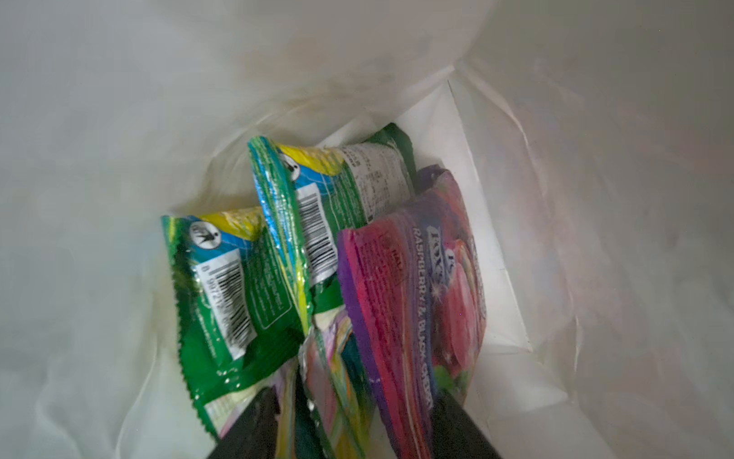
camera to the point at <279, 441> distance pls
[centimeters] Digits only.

12.0

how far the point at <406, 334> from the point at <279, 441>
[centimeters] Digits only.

6.6

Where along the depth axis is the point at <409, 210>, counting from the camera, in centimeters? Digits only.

16.1

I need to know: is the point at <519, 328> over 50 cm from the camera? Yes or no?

no

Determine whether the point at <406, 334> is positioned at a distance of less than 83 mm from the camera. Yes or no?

no

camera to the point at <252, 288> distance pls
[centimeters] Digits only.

13.5

